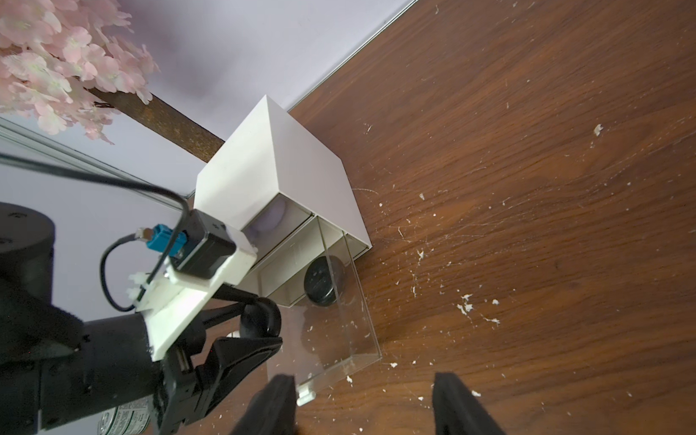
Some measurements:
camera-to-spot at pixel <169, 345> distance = 19.5 centimeters
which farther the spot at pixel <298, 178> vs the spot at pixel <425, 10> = the spot at pixel <425, 10>
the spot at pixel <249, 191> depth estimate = 29.3 centimeters
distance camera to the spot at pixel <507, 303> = 23.9 centimeters
